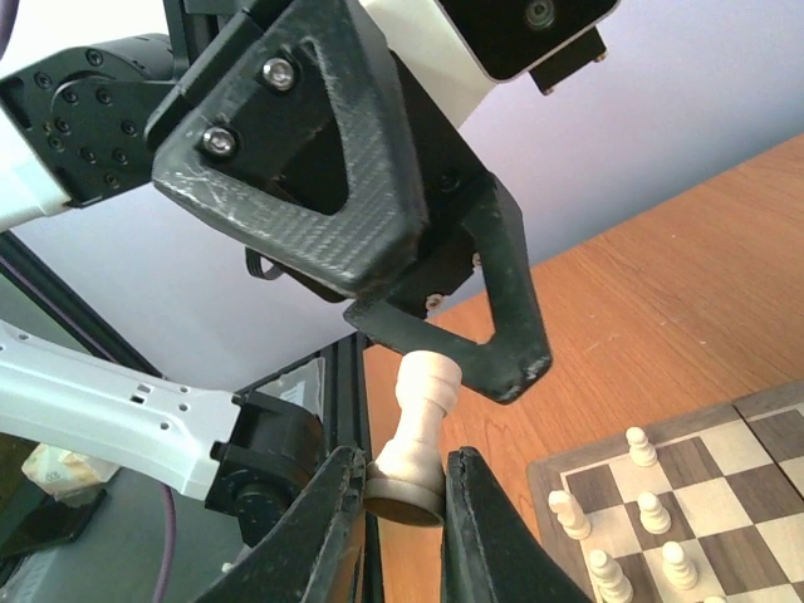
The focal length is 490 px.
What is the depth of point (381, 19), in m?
0.147
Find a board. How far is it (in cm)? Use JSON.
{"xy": [726, 476], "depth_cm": 28.9}
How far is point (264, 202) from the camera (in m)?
0.099
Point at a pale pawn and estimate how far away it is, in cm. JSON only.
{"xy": [562, 503], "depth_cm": 28.7}
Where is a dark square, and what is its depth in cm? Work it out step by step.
Location: (741, 558)
Opposite edges: (716, 574), (767, 548)
Span in the image = sqrt((767 - 716)**2 + (574 - 548)**2) = 57 px
True span ~ 3.0 cm
Distance from the camera = focal length * true span / span in the image = 490 * 3.0 / 57 = 25.8 cm
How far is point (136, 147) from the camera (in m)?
0.207
